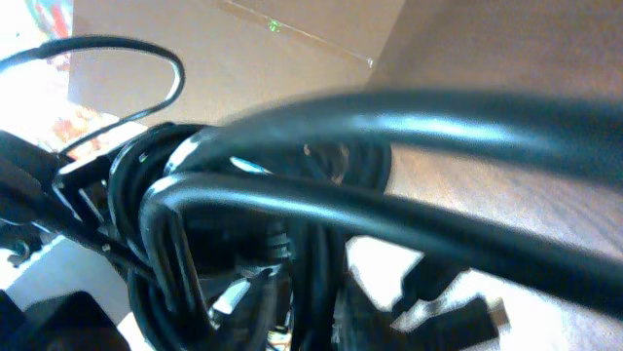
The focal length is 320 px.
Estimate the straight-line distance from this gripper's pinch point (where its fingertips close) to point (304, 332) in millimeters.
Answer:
12

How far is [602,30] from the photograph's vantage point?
25.1cm

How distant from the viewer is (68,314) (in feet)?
0.397

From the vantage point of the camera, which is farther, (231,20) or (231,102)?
(231,102)

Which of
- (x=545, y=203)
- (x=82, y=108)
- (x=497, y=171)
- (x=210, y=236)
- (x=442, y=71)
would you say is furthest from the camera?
(x=82, y=108)

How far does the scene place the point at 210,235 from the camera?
120 mm

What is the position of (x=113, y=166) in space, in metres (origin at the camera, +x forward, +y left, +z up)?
(0.147, 0.091, 0.004)

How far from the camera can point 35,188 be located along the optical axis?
174 millimetres

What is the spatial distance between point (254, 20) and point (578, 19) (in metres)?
0.712

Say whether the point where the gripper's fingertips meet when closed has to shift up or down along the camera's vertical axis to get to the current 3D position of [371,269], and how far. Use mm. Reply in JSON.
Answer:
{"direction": "down", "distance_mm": 114}

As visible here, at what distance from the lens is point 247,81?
89.0 centimetres

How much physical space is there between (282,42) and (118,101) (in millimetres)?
504

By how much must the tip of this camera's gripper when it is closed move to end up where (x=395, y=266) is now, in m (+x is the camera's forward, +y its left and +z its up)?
(0.334, -0.118, -0.091)

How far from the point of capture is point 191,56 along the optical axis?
85.4 cm

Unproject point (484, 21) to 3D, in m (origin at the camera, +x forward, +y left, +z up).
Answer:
(0.417, -0.234, 0.202)

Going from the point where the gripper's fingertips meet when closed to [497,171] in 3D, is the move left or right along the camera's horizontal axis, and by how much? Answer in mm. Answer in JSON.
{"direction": "right", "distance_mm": 184}

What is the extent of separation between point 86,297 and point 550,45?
40.0 centimetres

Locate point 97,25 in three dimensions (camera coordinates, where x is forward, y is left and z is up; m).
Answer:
(0.818, 0.552, 0.387)

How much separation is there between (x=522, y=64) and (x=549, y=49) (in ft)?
0.094

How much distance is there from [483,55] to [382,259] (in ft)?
1.012

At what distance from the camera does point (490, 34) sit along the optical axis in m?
0.396

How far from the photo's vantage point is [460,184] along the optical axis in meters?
0.354

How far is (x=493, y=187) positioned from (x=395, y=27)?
62.2cm

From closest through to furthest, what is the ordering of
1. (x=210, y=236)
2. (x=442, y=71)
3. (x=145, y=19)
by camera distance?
1. (x=210, y=236)
2. (x=442, y=71)
3. (x=145, y=19)

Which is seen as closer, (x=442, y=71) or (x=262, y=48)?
(x=442, y=71)

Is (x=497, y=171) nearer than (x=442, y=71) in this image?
Yes

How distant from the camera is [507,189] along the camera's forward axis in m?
0.289
